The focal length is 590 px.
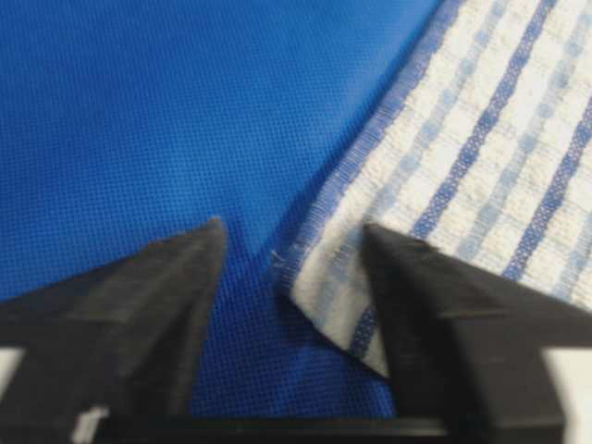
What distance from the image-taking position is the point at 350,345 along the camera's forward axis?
5.54 inches

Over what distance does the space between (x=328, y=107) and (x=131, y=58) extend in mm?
55

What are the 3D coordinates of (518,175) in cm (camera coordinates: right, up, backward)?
(6.2, 1.1, -15.7)

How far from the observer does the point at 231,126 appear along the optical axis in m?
0.15

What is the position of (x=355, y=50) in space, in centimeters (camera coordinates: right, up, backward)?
(1.9, 4.7, -16.4)

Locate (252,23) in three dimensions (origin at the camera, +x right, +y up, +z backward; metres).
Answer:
(-0.009, 0.054, -0.163)

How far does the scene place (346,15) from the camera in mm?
167

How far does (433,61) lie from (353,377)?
0.09m

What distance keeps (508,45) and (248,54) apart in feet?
0.25

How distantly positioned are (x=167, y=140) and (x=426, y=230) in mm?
73

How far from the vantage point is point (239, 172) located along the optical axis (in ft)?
0.49

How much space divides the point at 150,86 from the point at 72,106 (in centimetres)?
2.1

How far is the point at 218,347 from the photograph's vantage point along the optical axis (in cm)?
14.5

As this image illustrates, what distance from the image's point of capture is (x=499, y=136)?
160 mm

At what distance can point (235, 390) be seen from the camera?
140 millimetres

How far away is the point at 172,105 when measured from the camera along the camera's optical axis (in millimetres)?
154

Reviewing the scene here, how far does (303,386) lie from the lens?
0.14 m
